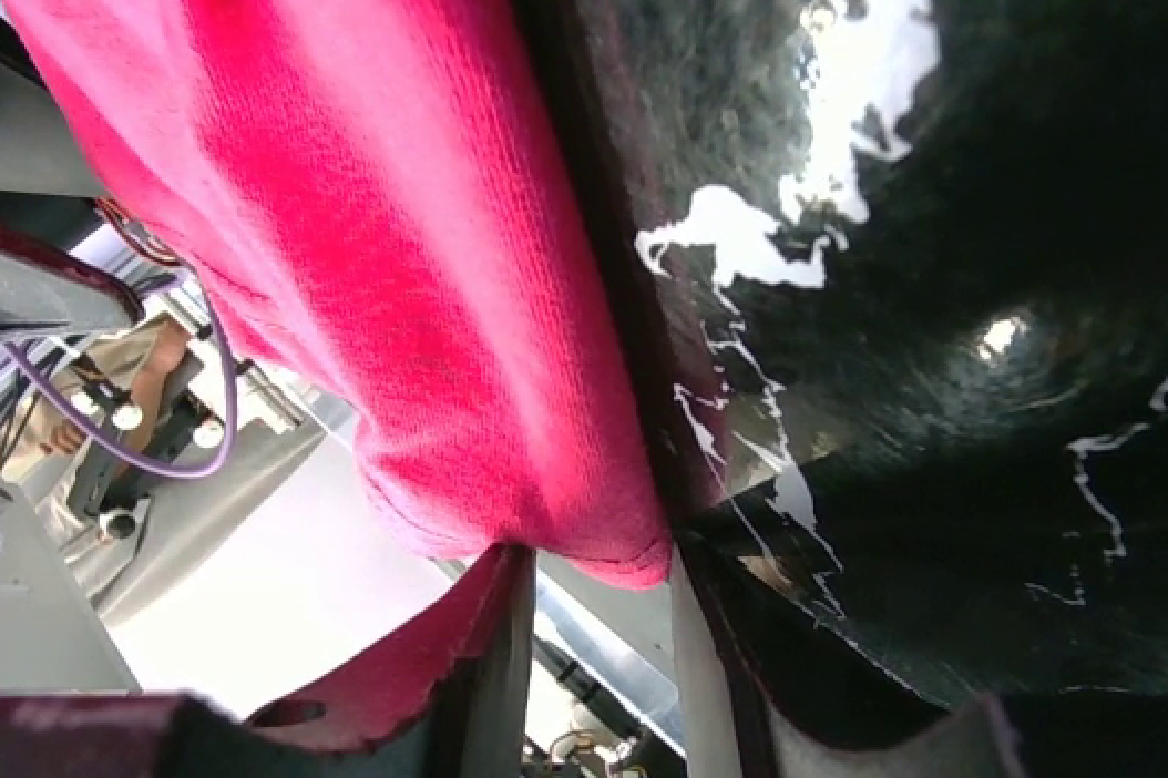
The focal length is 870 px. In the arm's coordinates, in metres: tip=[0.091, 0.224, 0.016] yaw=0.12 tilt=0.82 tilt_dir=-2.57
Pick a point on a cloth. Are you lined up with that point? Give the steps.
Cloth: pixel (293, 76)
Where the gripper would land if lowered vertically: (638, 507)
Gap right in the image ≈ -0.043 m
Gap up in the image ≈ 0.077 m
Image right, in the arm's axes = (cos(yaw), sin(yaw)) = (cos(0.12), sin(0.12)) = (0.993, 0.120)
Image up, in the arm's axes = (-sin(yaw), cos(yaw)) = (-0.120, 0.993)
Move = gap right × image right + gap up × image up = -0.043 × (0.993, 0.120) + 0.077 × (-0.120, 0.993) = (-0.052, 0.071) m
New position = tip + move = (0.091, 0.224) + (-0.052, 0.071) = (0.039, 0.295) m
Distance to move = √((-0.052)² + 0.071²) = 0.088 m
Lined up (within 0.02 m)? 0.088 ≥ 0.02, so no
